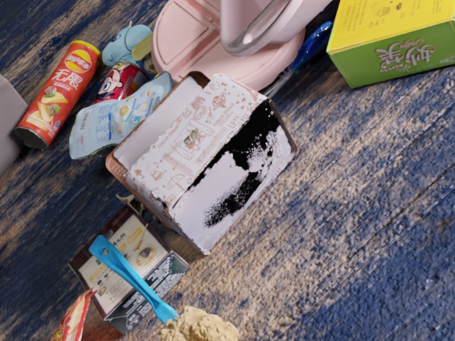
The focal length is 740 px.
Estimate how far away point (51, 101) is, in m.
1.320
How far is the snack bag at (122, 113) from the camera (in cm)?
108.1
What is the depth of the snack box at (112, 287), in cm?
90.6
